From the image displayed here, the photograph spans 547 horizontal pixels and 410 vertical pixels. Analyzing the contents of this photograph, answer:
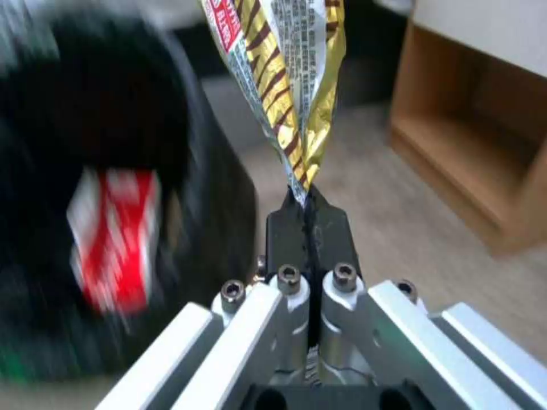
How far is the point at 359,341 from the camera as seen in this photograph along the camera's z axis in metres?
0.086

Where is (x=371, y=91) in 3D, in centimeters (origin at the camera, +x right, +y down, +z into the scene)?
(37.2, -32.9, 106.5)

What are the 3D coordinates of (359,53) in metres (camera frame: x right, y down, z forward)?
(0.252, -0.340, 0.821)

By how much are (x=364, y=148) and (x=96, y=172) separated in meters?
0.729

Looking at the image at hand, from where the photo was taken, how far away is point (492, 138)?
2.512 feet

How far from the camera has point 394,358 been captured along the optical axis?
0.072 meters

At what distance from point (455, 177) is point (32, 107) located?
0.784 metres

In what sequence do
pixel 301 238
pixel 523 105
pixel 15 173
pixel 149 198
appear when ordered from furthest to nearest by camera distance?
pixel 523 105 > pixel 149 198 > pixel 15 173 > pixel 301 238

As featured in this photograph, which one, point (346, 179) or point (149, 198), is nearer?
point (149, 198)

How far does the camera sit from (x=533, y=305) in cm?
51.8

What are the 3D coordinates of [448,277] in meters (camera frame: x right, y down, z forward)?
(0.353, 0.108, 0.561)

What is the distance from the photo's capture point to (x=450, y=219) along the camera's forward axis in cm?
66.6

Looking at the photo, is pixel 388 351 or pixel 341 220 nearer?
pixel 388 351

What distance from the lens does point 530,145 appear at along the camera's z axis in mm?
735

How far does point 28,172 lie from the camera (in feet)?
1.046

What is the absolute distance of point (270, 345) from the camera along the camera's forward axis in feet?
0.251

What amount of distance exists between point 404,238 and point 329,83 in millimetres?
586

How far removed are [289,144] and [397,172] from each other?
29.98 inches

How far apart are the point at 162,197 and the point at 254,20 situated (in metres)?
0.343

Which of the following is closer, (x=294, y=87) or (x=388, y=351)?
(x=388, y=351)

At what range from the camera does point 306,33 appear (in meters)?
0.114

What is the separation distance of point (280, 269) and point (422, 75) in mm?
868

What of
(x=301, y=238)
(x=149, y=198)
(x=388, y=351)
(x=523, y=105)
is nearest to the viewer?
(x=388, y=351)
